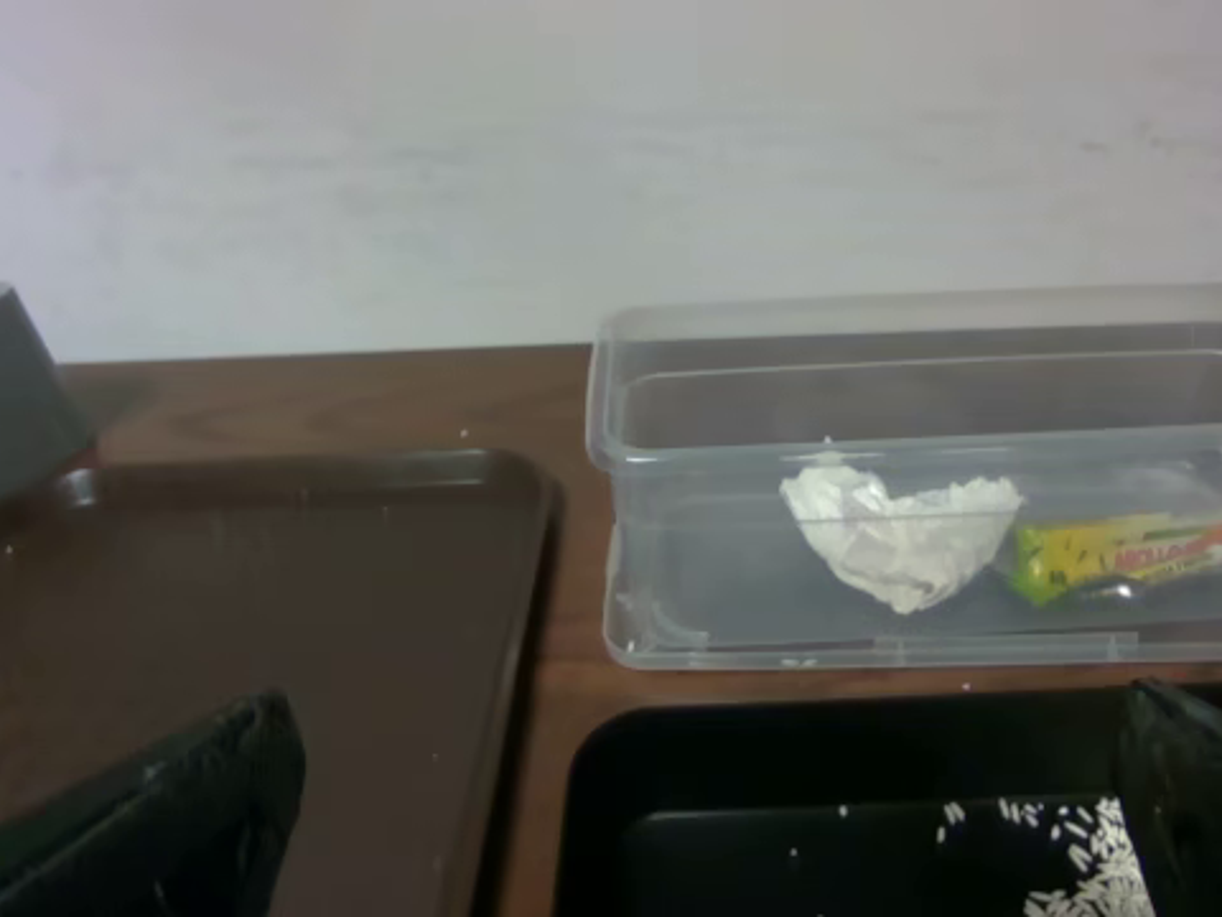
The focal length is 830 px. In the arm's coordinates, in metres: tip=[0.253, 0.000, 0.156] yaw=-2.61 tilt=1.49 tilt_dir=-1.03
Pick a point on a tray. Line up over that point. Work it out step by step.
Tray: pixel (174, 587)
Spot straight below the gripper: below the picture
Gap right in the picture ≈ -0.255 m
Gap up in the picture ≈ 0.238 m
Picture right, in the arm's axes = (cos(yaw), sin(yaw)) = (cos(-2.61), sin(-2.61)) = (-0.862, -0.507)
Picture up, in the arm's axes = (-sin(yaw), cos(yaw)) = (0.507, -0.862)
Move = gap right * picture right + gap up * picture up = -0.255 * (-0.862, -0.507) + 0.238 * (0.507, -0.862) = (0.340, -0.076) m
New position = tip + move = (0.253, 0.000) + (0.340, -0.076) = (0.593, -0.076) m
Length of the move = sqrt(0.340^2 + (-0.076)^2) = 0.348 m
Lined up to begin with (within 0.02 m)? 0.348 >= 0.02, so no
